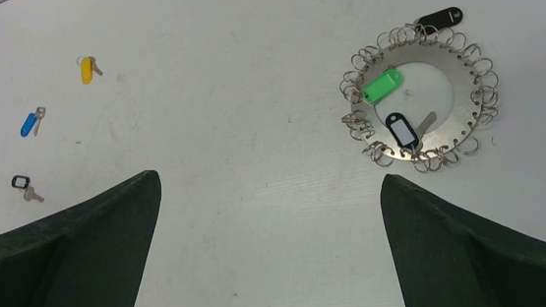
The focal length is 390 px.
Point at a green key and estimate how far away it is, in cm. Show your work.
Position in the image: (391, 80)
Endpoints: (364, 100), (399, 73)
Apparent span = sqrt((399 - 364)**2 + (100 - 73)**2) = 44 px
True span ~ 5.0 cm
Depth = focal length * true span / apparent span = 390 * 5.0 / 44 = 44.3 cm
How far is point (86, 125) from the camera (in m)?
0.641
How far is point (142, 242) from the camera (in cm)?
12.9
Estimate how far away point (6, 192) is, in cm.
69.1
